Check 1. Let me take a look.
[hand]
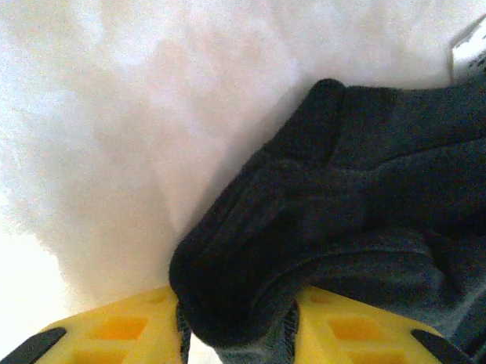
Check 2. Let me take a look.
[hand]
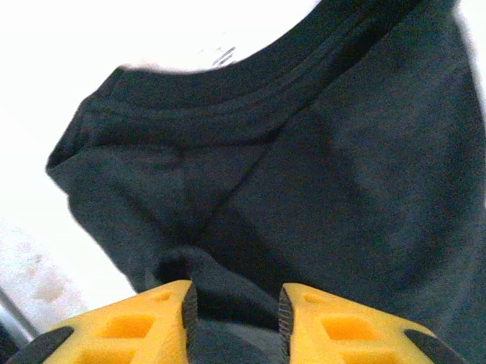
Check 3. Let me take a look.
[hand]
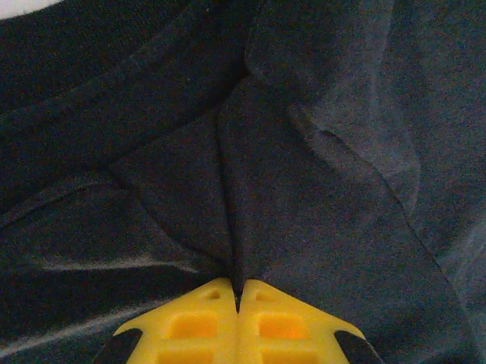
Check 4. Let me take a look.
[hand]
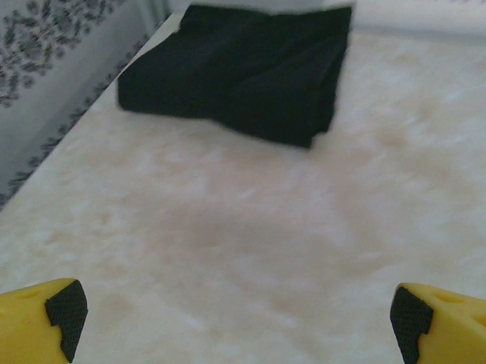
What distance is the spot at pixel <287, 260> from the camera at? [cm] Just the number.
24.9
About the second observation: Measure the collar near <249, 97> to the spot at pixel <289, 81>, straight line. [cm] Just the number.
2.5
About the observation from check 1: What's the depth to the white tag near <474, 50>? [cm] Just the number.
9.2
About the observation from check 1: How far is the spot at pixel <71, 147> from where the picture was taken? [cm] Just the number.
6.3
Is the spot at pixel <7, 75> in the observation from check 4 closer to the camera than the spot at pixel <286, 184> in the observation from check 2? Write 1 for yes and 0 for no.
0
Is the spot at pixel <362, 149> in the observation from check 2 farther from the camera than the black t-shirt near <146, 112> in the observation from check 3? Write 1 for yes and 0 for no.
1
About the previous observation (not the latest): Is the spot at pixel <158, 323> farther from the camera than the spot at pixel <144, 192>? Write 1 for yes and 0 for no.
0
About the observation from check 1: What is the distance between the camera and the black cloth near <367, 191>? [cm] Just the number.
8.6
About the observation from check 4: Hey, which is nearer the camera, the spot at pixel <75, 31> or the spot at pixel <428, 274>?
spot at pixel <428, 274>
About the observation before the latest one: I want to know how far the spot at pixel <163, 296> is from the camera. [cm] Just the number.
9.4
